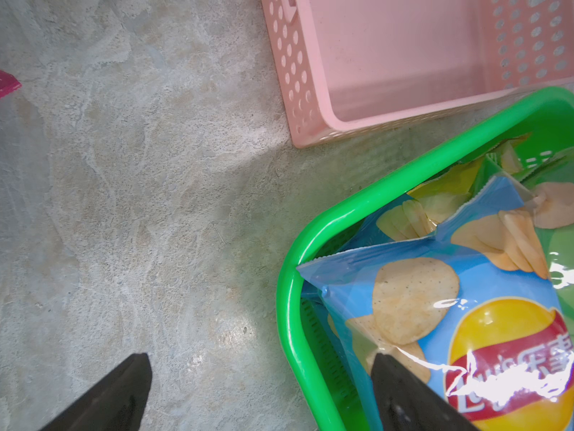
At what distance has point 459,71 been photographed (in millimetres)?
342

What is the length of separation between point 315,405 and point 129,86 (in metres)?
0.28

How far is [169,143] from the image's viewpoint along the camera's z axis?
0.698 feet

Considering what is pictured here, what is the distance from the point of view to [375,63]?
292mm

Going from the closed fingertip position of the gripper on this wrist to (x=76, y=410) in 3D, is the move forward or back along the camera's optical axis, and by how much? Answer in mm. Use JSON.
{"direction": "back", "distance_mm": 35}

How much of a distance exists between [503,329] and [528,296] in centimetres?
2.2

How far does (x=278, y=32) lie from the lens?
221 millimetres

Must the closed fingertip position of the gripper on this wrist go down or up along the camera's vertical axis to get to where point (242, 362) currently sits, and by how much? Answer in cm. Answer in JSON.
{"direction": "down", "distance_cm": 8.4}

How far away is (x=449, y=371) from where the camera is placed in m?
0.14

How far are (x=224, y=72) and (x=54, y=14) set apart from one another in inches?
5.46

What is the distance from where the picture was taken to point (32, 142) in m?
0.17

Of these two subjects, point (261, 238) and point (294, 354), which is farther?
point (261, 238)

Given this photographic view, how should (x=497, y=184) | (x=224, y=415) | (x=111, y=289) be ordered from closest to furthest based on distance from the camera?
(x=497, y=184), (x=111, y=289), (x=224, y=415)

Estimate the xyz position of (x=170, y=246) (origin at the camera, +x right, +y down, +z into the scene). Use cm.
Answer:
(-10.8, 2.7, 21.1)

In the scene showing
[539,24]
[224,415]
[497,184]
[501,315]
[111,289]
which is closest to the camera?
[501,315]

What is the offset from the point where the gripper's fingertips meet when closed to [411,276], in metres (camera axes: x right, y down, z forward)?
(0.077, -0.022, 0.046)

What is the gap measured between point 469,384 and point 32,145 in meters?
0.33

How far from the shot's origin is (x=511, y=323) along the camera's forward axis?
139mm

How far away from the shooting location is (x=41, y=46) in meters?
0.18

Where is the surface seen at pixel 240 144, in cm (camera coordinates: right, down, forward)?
(-4.7, -6.5, 23.6)

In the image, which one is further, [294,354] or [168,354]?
[168,354]

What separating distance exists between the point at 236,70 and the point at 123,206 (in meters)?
0.16

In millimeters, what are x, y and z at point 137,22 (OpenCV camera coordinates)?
(-132, -159, 205)

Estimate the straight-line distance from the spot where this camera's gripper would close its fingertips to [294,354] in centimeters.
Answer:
7.2

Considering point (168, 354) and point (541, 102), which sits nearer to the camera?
point (168, 354)

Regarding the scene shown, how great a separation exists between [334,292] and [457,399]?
0.08m

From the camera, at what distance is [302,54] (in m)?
0.18
